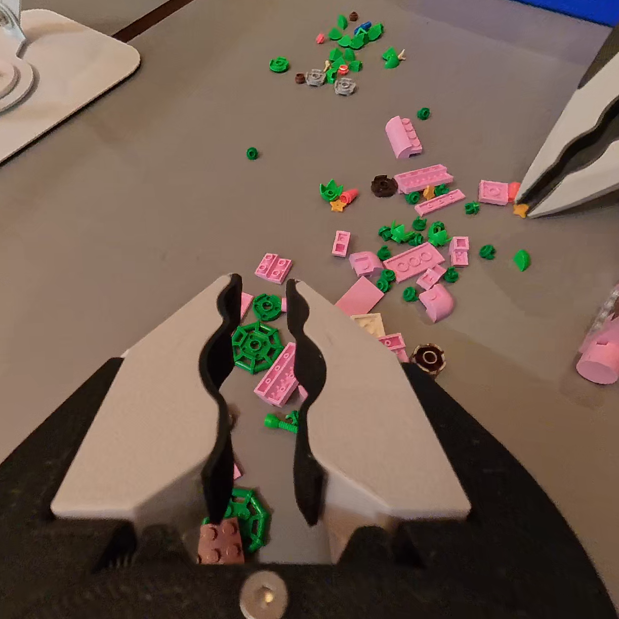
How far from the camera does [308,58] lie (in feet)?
1.14

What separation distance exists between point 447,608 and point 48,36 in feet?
1.59

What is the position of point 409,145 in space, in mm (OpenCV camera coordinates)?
(64, -108, 281)

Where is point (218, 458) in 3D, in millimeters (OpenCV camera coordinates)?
(-17, 27, 70)

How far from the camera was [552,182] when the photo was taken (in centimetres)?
26.7

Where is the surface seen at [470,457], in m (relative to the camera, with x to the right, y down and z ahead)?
(0.028, 0.026, 0.075)

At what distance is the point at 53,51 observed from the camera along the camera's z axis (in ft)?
1.12

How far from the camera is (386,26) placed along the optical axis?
14.67 inches

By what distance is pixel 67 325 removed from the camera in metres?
0.21

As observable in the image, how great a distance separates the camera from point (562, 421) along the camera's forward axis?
201 mm

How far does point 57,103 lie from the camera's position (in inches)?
12.03

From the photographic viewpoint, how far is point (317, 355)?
100 millimetres

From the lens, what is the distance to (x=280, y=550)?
0.549 feet
